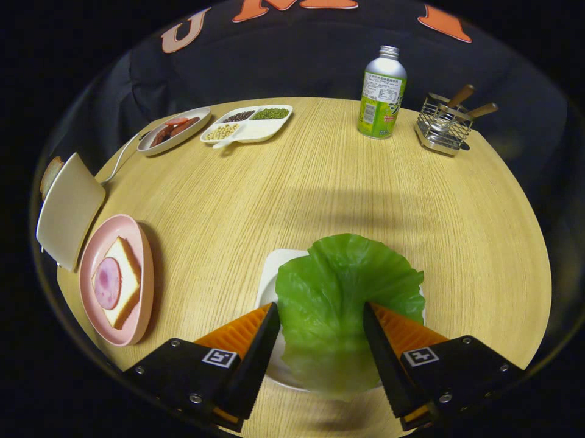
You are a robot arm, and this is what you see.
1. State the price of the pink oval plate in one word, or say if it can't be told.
Unknown
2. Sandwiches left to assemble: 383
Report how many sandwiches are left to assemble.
There are 383 sandwiches left to assemble.
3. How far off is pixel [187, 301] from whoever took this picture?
about 16.7 cm
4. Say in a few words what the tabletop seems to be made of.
Light wood or wood-look laminate
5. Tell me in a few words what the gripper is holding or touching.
A green lettuce leaf
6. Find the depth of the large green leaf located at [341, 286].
about 13.7 cm
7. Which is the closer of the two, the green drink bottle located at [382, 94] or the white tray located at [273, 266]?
the white tray
